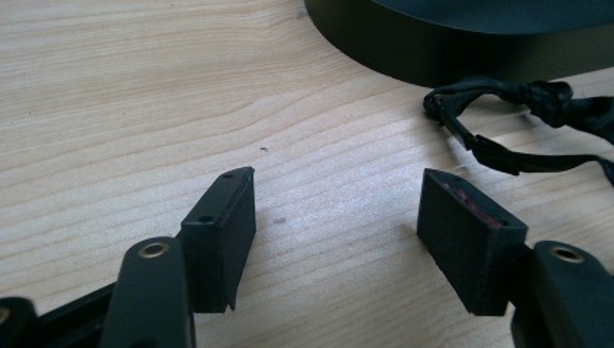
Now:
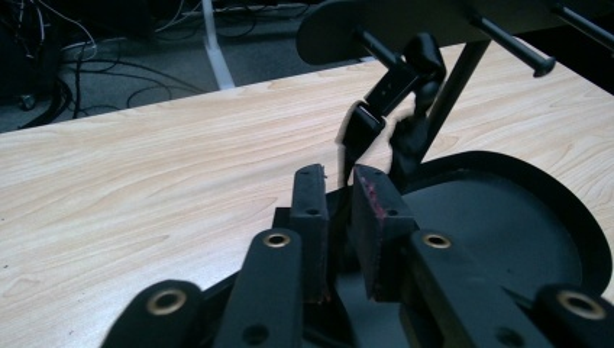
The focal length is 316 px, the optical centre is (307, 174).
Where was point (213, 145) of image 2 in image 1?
out of view
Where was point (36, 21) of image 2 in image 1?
out of view
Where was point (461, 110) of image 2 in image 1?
out of view
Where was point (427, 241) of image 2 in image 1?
on the gripper
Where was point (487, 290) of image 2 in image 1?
on the gripper
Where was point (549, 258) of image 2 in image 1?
out of view
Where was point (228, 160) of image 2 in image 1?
out of view
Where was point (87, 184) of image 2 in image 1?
out of view
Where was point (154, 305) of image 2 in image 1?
on the gripper
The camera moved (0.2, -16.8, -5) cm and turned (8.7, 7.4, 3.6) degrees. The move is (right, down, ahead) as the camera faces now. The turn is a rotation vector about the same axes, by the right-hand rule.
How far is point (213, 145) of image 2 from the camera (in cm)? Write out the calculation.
Same point in image 1: out of view, so can't triangulate
Depth by eye ≈ 32.8 cm
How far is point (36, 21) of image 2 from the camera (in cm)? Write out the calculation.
Same point in image 1: out of view, so can't triangulate
Depth by eye ≈ 128.1 cm
